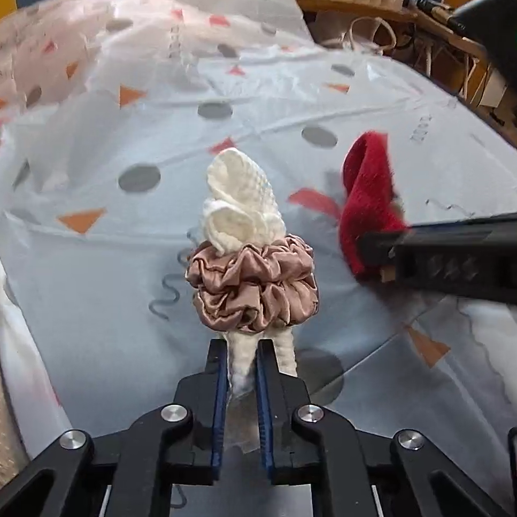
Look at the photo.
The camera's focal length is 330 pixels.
<question>Which side edge of the image does the red sock at (367, 178) manage to be nearer to than the dusty-pink satin scrunchie, right or left?</question>
<answer>Right</answer>
<question>If a visual-servo error is the dusty-pink satin scrunchie's pixel position minus the red sock at (367, 178)'s, does the x part of that error point left or right?</question>
<answer>Left</answer>
<question>Were the photo printed and hung upside down on a wall, which of the dusty-pink satin scrunchie or the red sock at (367, 178) would be seen nearer the floor?</question>
<answer>The red sock</answer>
<question>Turn the image a quarter turn counterclockwise. Which of the dusty-pink satin scrunchie or the red sock at (367, 178) would then be further right?</question>
<answer>The dusty-pink satin scrunchie</answer>
